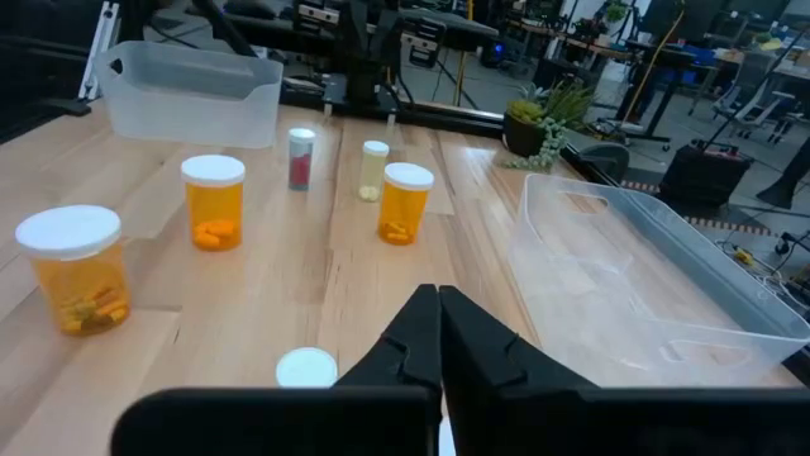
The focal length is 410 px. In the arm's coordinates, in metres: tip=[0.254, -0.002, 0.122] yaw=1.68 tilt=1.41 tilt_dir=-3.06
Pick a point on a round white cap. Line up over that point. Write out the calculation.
Round white cap: at (409, 176)
Where the gripper would land: below the picture
Offset right in the picture ~ 0.007 m
Offset up in the picture ~ 0.241 m
Picture right, in the arm's axes = (cos(yaw), sin(yaw)) = (cos(1.68), sin(1.68)) = (-0.109, 0.994)
Picture up, in the arm's axes = (-sin(yaw), cos(yaw)) = (-0.994, -0.109)
Move = offset right * picture right + offset up * picture up = 0.007 * (-0.109, 0.994) + 0.241 * (-0.994, -0.109) = (-0.240, -0.019) m
New position = tip + move = (0.254, -0.002) + (-0.240, -0.019) = (0.014, -0.021) m
Length of the move = sqrt((-0.240)**2 + (-0.019)**2) = 0.241 m
Lined up before moving (within 0.02 m)? 0.241 >= 0.02, so no
